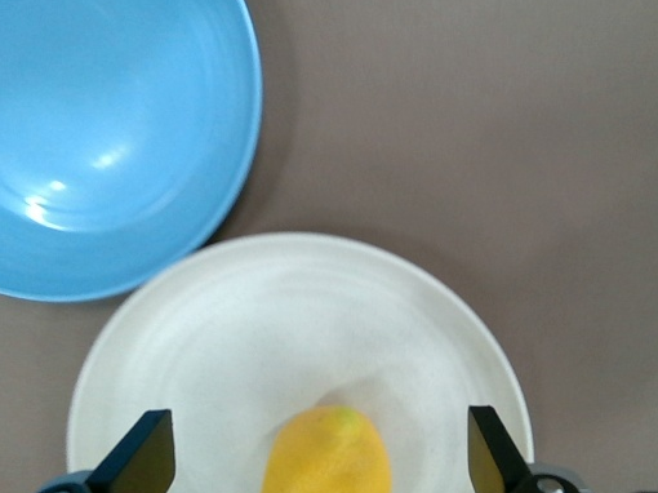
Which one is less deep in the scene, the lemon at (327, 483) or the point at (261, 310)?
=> lemon
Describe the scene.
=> A white plate holding a yellow lemon sits on a plain grey-brown surface, with a shiny blue dish at the upper left. Two dark gripper fingers reach in from the bottom, one on each side of the lemon.
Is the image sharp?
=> No, the image looks slightly soft and blurry.
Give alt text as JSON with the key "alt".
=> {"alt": "A yellow lemon on a white plate beside a blue dish, with gripper fingers at the bottom edge"}
